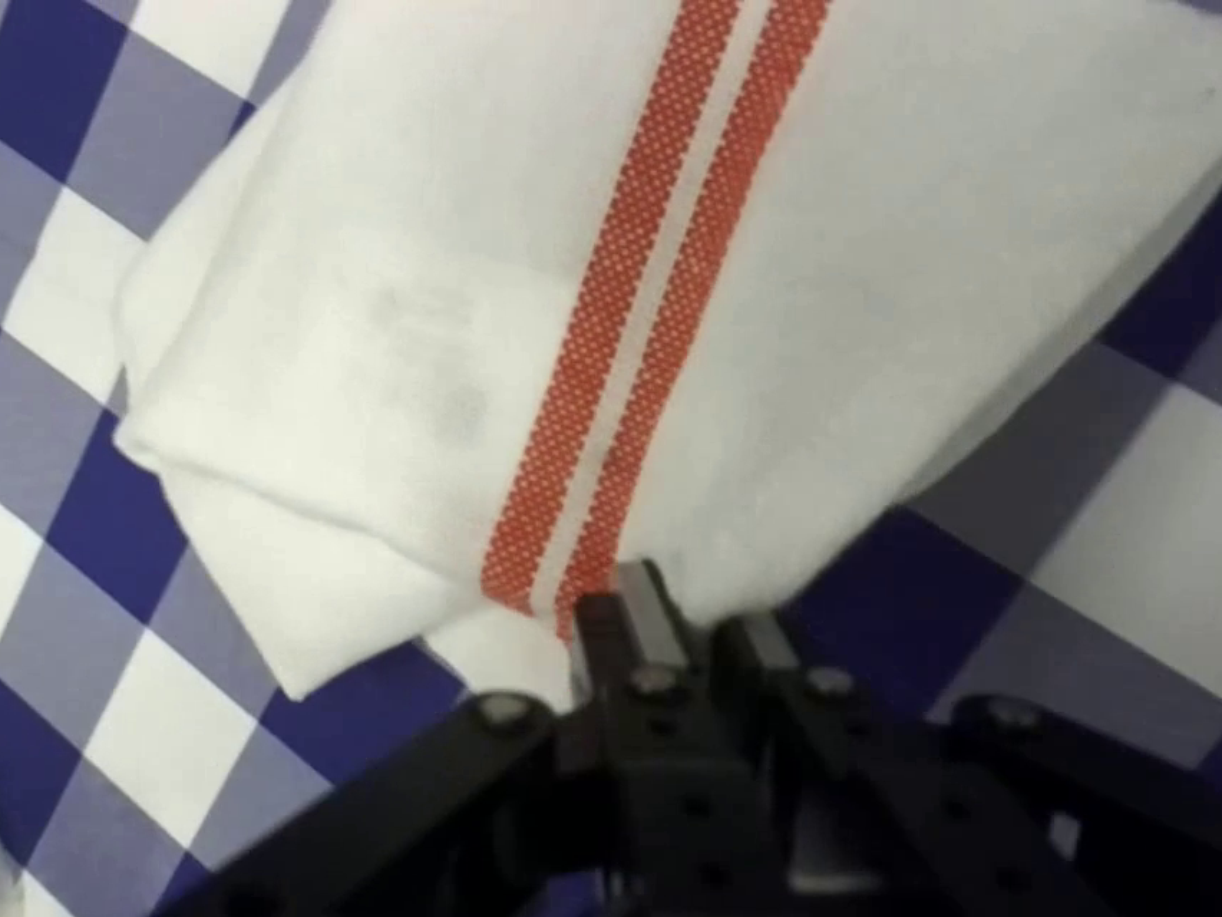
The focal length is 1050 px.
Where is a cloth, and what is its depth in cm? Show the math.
Location: (423, 330)
Edge pixels: (121, 349), (1073, 349)
Span in pixels = 1073 - 121 = 952 px
Actual span: about 16.0 cm
Distance from the camera = focal length * actual span / span in pixels = 1050 * 16.0 / 952 = 17.6 cm
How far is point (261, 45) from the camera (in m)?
0.254
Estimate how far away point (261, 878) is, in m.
0.093
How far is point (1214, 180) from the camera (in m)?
0.142
